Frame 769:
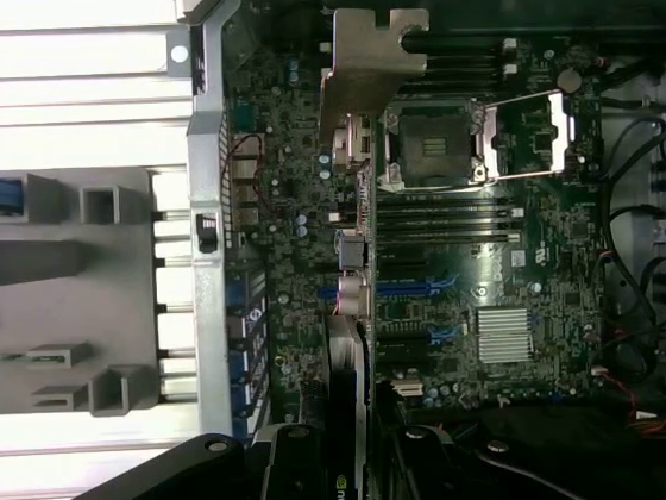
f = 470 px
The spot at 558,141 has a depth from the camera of thirty-five centimetres.
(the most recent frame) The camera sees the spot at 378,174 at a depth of thirty-nine centimetres.
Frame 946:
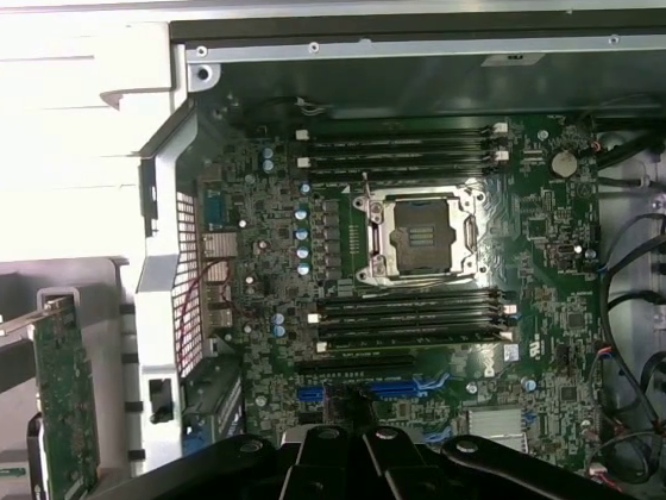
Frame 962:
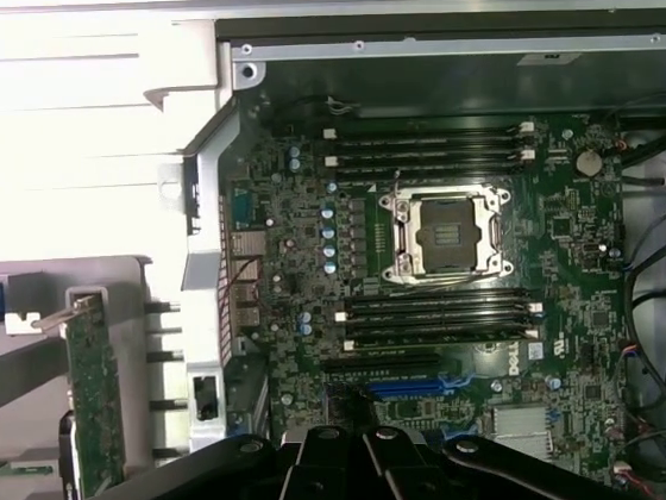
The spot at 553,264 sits thirty-seven centimetres from the camera.
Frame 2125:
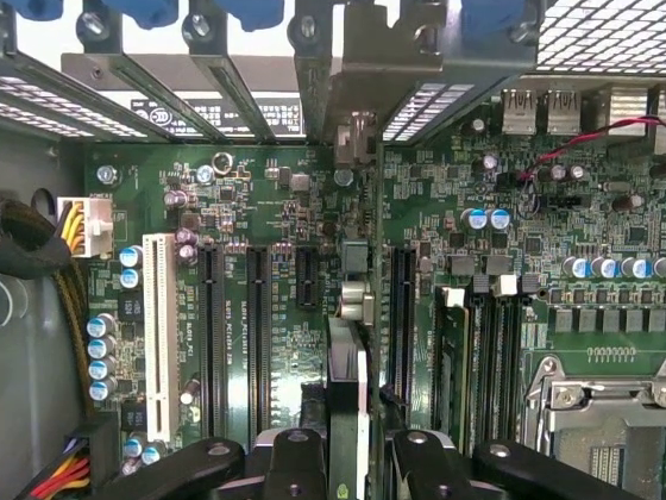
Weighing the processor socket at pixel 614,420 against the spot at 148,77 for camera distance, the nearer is the spot at 148,77.
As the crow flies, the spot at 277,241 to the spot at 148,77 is ten centimetres.
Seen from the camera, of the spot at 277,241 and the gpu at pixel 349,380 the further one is the spot at 277,241.
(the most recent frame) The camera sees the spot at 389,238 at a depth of twenty centimetres.
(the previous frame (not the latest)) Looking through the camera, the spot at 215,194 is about twenty-two centimetres away.
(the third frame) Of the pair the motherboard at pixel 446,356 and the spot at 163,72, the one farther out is the motherboard at pixel 446,356.
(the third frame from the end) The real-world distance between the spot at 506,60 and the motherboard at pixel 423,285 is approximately seventeen centimetres.
